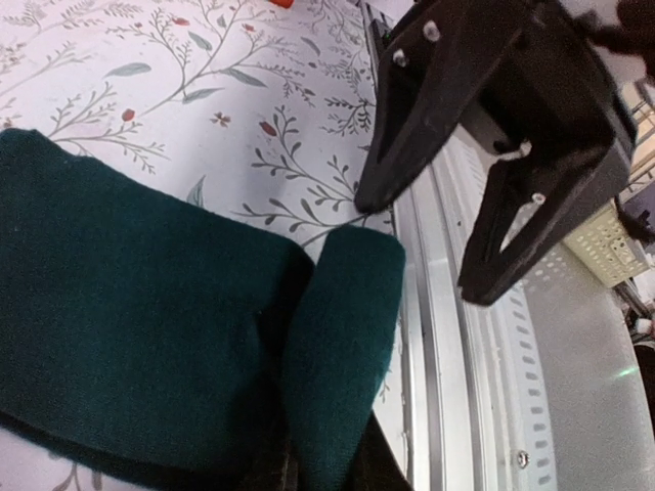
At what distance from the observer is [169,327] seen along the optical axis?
0.292 feet

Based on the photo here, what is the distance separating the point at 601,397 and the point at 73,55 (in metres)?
0.465

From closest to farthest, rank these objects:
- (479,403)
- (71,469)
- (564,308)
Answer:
(71,469), (479,403), (564,308)

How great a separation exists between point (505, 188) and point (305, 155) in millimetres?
98

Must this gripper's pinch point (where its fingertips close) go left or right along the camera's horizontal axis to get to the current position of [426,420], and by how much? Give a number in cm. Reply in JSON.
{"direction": "right", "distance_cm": 4.2}

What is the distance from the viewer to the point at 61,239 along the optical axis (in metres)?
0.081

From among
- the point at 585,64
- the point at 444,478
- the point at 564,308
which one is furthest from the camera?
the point at 564,308

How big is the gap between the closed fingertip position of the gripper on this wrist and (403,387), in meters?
0.050

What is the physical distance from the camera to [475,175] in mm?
289

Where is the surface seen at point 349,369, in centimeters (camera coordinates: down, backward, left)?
(3.1, -7.9, -0.6)

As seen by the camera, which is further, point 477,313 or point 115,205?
point 477,313

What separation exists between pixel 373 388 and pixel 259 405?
3.4cm

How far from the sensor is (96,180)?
0.095m

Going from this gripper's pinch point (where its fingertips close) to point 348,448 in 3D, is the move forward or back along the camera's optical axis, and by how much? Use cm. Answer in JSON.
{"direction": "back", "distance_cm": 2.6}

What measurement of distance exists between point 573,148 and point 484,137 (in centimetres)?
4.2

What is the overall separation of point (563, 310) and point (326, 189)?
25.1cm

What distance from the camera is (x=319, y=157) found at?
180mm

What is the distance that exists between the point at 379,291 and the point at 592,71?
0.106 meters

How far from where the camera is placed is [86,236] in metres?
0.086

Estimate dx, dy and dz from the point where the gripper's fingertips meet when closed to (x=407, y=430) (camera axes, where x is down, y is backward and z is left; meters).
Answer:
(0.023, -0.027, -0.032)

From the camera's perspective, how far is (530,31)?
8.2 centimetres

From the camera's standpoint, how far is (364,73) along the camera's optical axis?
28.3 centimetres

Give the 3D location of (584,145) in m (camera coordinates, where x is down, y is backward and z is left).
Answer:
(-0.035, -0.101, -0.096)

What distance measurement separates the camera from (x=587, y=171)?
9.4 centimetres

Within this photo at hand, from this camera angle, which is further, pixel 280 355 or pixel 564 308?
pixel 564 308

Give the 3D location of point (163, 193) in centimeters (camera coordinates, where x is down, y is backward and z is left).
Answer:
(-1.6, -11.0, 5.5)

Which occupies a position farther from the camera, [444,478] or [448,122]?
[444,478]
